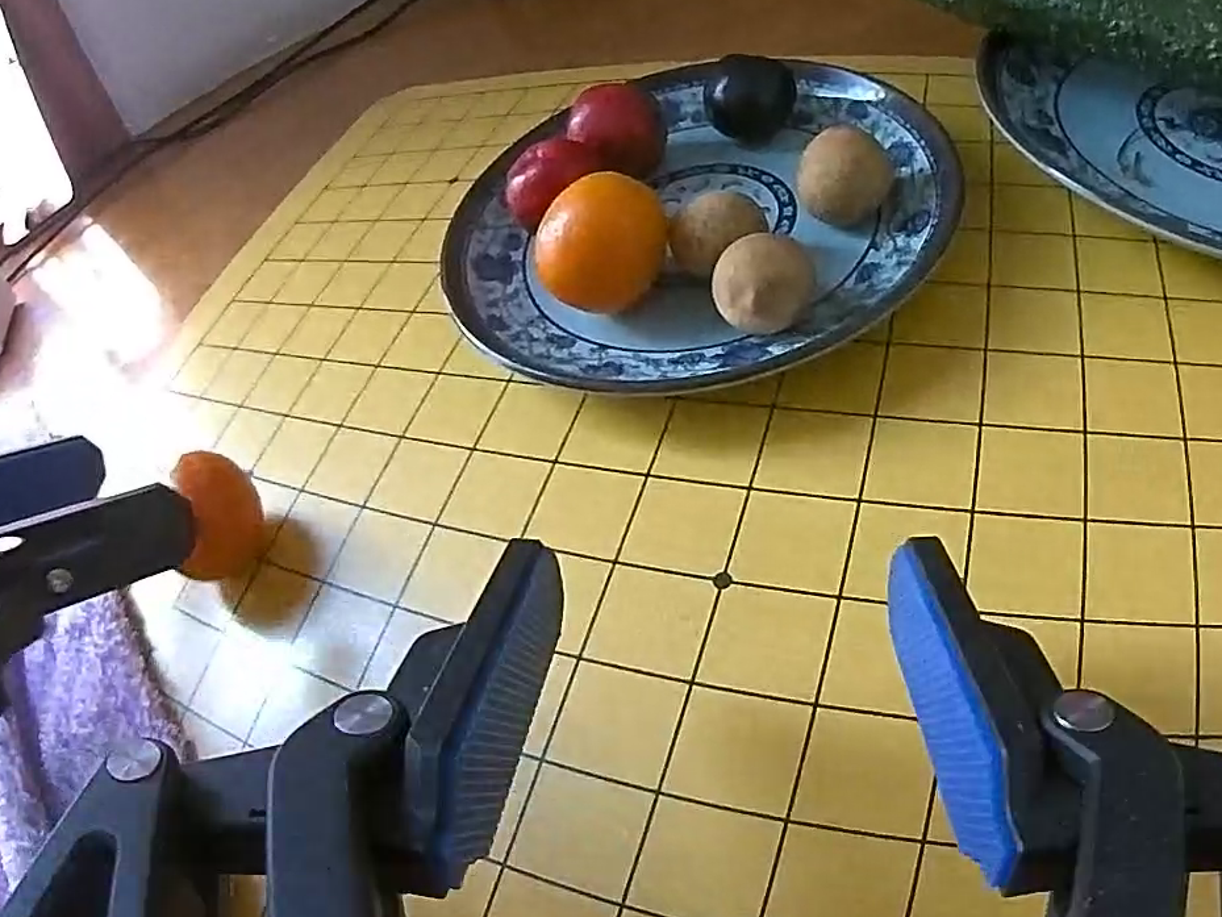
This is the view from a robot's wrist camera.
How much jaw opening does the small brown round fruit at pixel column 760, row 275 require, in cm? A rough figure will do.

That'd be about 2 cm.

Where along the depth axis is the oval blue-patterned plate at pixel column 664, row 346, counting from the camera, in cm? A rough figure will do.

The depth is 20 cm.

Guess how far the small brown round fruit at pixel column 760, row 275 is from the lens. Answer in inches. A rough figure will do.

It's roughly 7 in from the lens.

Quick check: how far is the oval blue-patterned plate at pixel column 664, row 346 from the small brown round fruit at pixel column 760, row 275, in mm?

~33 mm

